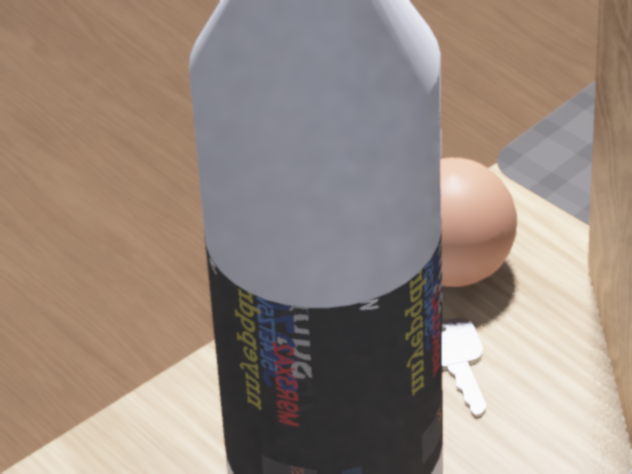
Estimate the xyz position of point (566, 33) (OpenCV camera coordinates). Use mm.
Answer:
(235, -191, 2397)

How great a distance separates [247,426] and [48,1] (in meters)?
1.54

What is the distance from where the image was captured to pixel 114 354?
210.9 centimetres

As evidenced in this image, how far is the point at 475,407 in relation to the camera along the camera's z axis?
1.08 meters

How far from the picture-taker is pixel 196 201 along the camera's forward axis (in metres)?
2.24

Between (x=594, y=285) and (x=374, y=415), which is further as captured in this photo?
(x=594, y=285)

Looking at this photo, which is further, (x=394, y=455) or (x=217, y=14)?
(x=394, y=455)

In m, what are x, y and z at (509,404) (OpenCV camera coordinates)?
(0.082, 0.071, 1.088)

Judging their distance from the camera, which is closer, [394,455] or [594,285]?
[394,455]

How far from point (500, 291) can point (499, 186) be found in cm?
5.1

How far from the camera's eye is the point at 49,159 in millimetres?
2293

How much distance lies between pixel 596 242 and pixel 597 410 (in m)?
0.08

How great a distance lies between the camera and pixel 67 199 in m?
2.25

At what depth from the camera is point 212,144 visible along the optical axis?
886 millimetres

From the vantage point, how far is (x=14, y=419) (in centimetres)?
205.9

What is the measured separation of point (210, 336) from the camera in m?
2.12

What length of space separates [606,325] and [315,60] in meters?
0.30

